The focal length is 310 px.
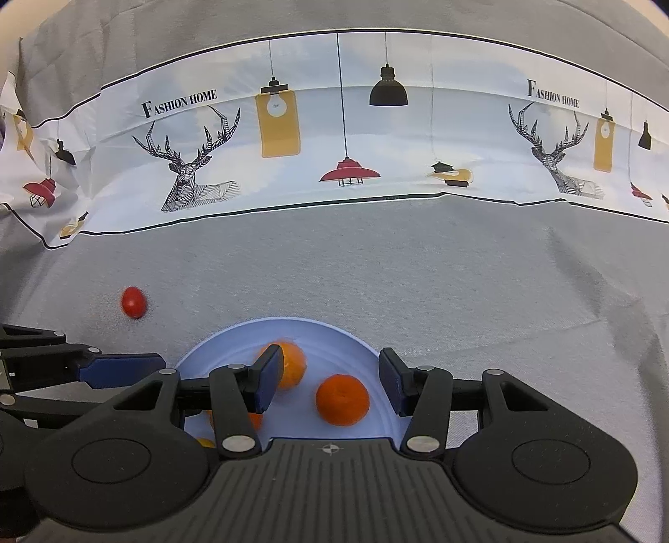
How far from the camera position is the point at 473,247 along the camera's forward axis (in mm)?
313

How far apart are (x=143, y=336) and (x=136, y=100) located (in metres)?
0.375

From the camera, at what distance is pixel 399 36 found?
0.336 m

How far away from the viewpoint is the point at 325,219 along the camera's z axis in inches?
13.91

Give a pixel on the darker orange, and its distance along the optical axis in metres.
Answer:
(342, 399), 0.201 metres

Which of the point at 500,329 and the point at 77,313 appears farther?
the point at 77,313

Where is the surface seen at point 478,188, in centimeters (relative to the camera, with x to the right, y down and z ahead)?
(19.1, -12.1, 36.6)

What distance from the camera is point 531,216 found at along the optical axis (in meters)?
0.340

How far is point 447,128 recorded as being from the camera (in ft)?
1.372

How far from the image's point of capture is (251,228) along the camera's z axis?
353 millimetres

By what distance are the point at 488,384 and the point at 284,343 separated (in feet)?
0.538

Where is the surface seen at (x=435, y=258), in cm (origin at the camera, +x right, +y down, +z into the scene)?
(10.5, -2.3, 30.8)

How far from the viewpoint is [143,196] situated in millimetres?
418

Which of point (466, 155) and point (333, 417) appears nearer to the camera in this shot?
point (333, 417)

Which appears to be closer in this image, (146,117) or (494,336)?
(494,336)

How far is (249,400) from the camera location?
0.092 m

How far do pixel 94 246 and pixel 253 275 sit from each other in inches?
10.56

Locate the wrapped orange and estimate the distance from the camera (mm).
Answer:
(292,363), 215 mm

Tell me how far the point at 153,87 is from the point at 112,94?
8.1cm
